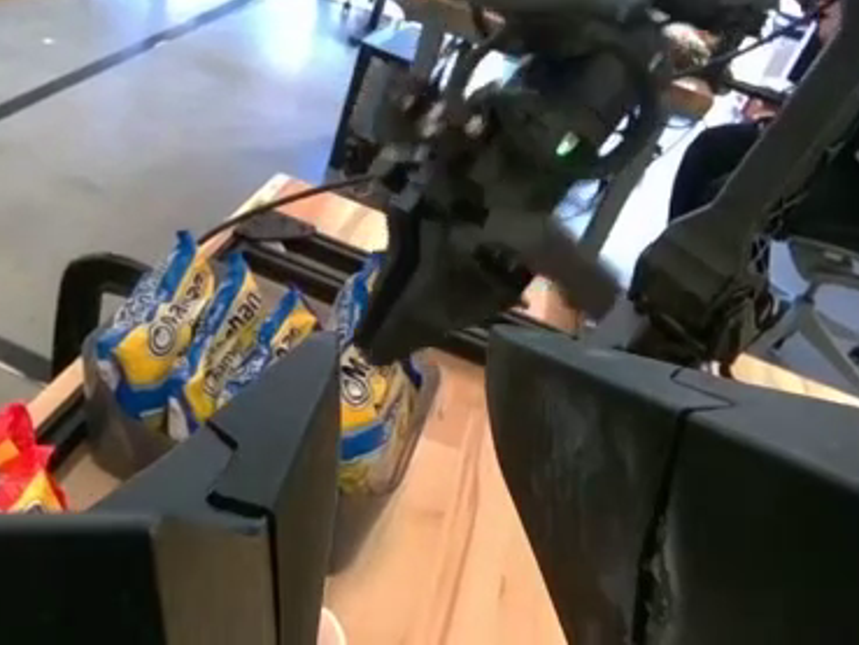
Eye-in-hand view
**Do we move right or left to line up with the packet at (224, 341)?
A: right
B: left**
B

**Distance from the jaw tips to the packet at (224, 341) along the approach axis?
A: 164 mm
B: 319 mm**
B

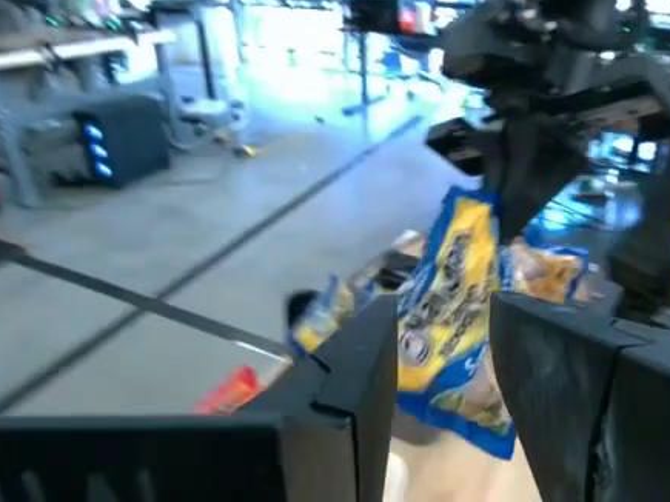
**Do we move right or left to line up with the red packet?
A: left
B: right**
A

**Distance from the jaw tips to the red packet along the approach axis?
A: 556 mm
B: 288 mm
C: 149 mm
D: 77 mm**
B

